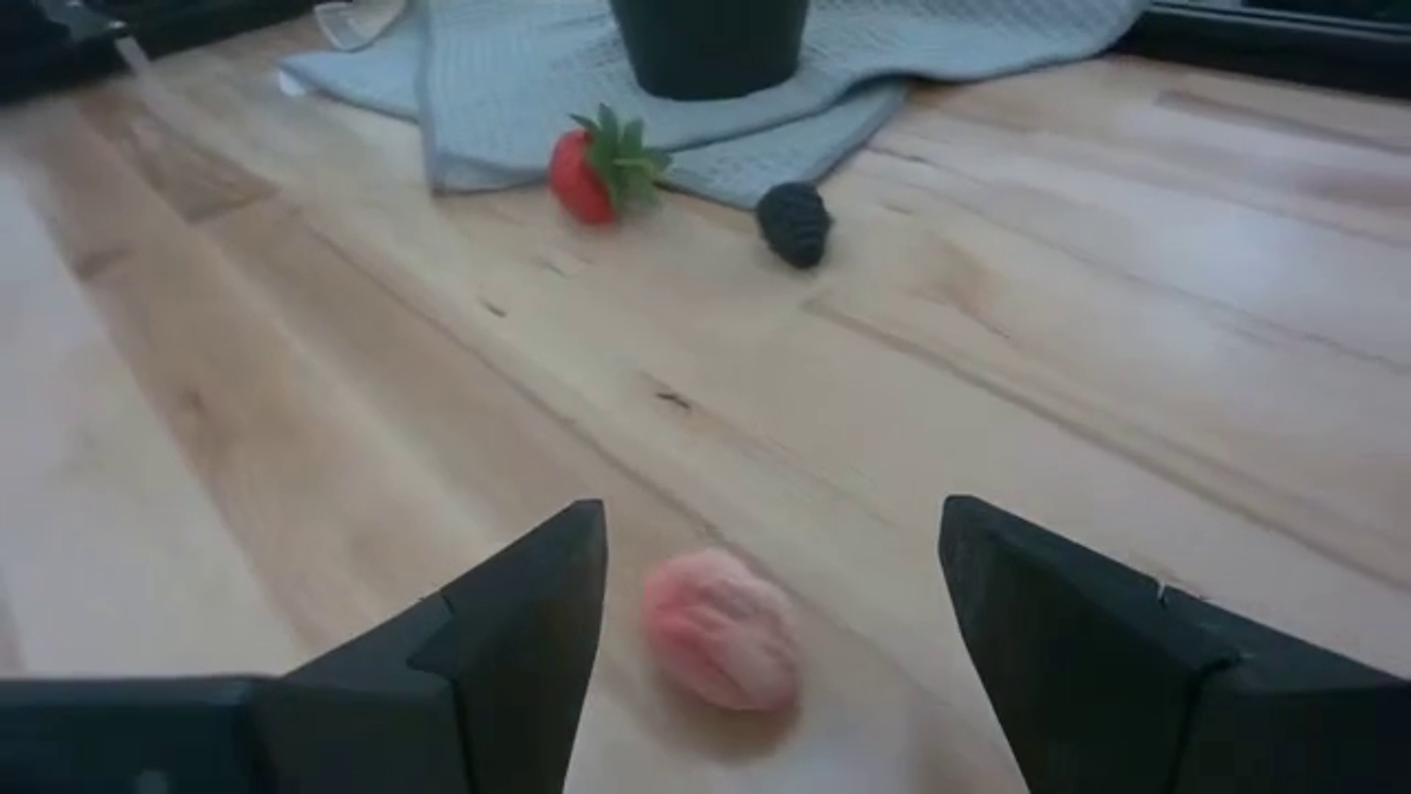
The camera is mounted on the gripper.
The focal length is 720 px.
How far should the jaws open to grab the dark berry, in cm? Roughly is fine. Tell me briefly.
Answer:
2 centimeters
Please tell me whether the cloth at (x=481, y=67) or the strawberry is farther from the camera. Tell me briefly.
Answer:
Probably the cloth.
